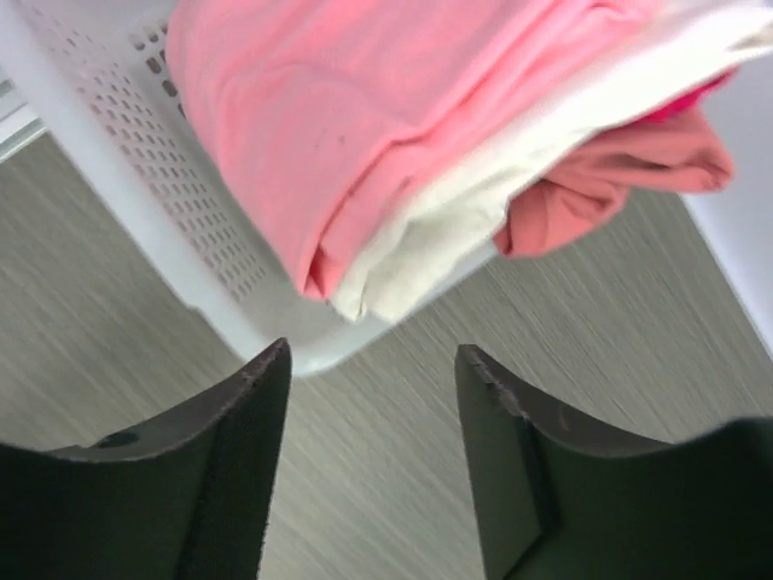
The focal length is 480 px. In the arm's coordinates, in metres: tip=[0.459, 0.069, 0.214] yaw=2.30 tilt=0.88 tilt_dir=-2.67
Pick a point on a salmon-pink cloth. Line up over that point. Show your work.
Salmon-pink cloth: pixel (674, 154)
Where the gripper would land: (323, 321)
Offset right in the image ~ 0.162 m
Offset up in the image ~ 0.082 m
Image right, in the arm's axes = (cos(yaw), sin(yaw)) = (cos(2.30), sin(2.30)) = (-0.666, 0.746)
Image up, in the arm's axes = (-sin(yaw), cos(yaw)) = (-0.746, -0.666)
Move = offset right * image right + offset up * image up = 0.162 * (-0.666, 0.746) + 0.082 * (-0.746, -0.666) = (-0.169, 0.066) m
New position = tip + move = (0.459, 0.069) + (-0.169, 0.066) = (0.290, 0.135) m
Length of the move = sqrt((-0.169)**2 + 0.066**2) = 0.181 m
Lined up to begin with (within 0.02 m)? 0.181 >= 0.02, so no
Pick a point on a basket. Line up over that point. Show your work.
Basket: pixel (85, 59)
Where the gripper would land: (323, 321)
Offset right in the image ~ -0.111 m
Offset up in the image ~ 0.128 m
Image right, in the arm's axes = (cos(yaw), sin(yaw)) = (cos(2.30), sin(2.30)) = (-0.666, 0.746)
Image up, in the arm's axes = (-sin(yaw), cos(yaw)) = (-0.746, -0.666)
Move = offset right * image right + offset up * image up = -0.111 * (-0.666, 0.746) + 0.128 * (-0.746, -0.666) = (-0.022, -0.168) m
New position = tip + move = (0.459, 0.069) + (-0.022, -0.168) = (0.437, -0.099) m
Length of the move = sqrt((-0.022)**2 + (-0.168)**2) = 0.169 m
Lined up to begin with (within 0.02 m)? 0.169 >= 0.02, so no
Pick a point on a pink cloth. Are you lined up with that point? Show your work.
Pink cloth: pixel (329, 108)
Where the gripper would land: (323, 321)
Offset right in the image ~ -0.005 m
Offset up in the image ~ 0.092 m
Image right, in the arm's axes = (cos(yaw), sin(yaw)) = (cos(2.30), sin(2.30)) = (-0.666, 0.746)
Image up, in the arm's axes = (-sin(yaw), cos(yaw)) = (-0.746, -0.666)
Move = offset right * image right + offset up * image up = -0.005 * (-0.666, 0.746) + 0.092 * (-0.746, -0.666) = (-0.065, -0.065) m
New position = tip + move = (0.459, 0.069) + (-0.065, -0.065) = (0.394, 0.004) m
Length of the move = sqrt((-0.065)**2 + (-0.065)**2) = 0.092 m
Lined up (within 0.02 m)? 0.092 >= 0.02, so no
